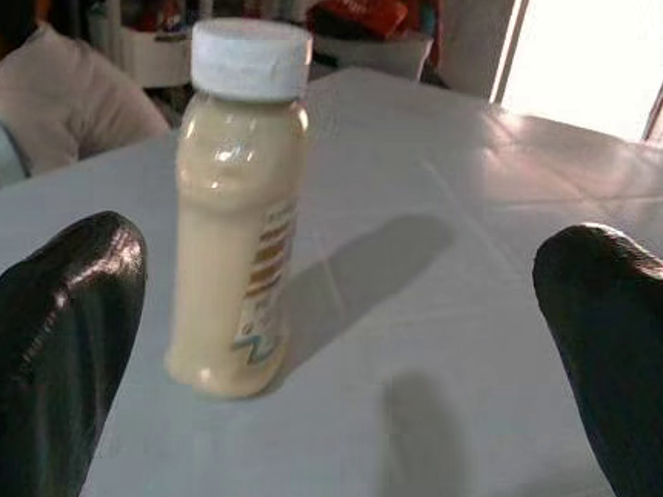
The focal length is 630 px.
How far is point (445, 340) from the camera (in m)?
0.29
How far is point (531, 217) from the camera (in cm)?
43.2
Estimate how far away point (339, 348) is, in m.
0.28
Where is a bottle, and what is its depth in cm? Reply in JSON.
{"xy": [240, 146], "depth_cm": 19.7}
